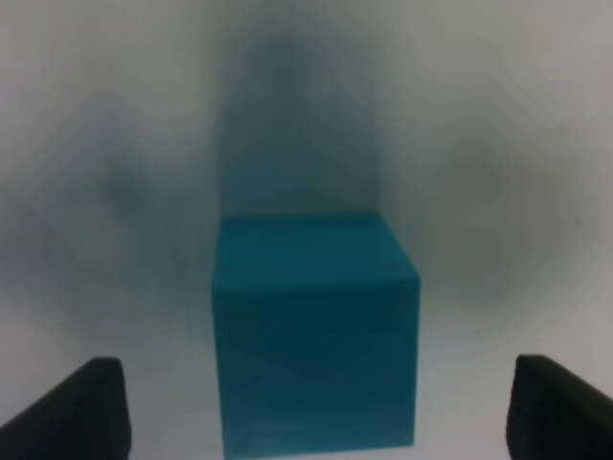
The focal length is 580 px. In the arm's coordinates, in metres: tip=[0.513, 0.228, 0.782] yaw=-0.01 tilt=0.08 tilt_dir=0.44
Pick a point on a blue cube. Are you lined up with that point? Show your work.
Blue cube: pixel (316, 336)
Where the gripper would land: (327, 375)
Gap right in the image ≈ -0.003 m
Gap up in the image ≈ 0.014 m
Image right, in the arm's axes = (cos(yaw), sin(yaw)) = (cos(-0.01), sin(-0.01)) = (1.000, -0.010)
Image up, in the arm's axes = (-sin(yaw), cos(yaw)) = (0.010, 1.000)
Move = gap right * image right + gap up * image up = -0.003 * (1.000, -0.010) + 0.014 * (0.010, 1.000) = (-0.003, 0.014) m
Goal = tip + move = (0.513, 0.228) + (-0.003, 0.014) = (0.510, 0.242) m
Distance to move = sqrt((-0.003)^2 + 0.014^2) = 0.014 m
Lined up (within 0.02 m)? 0.014 < 0.02, so yes
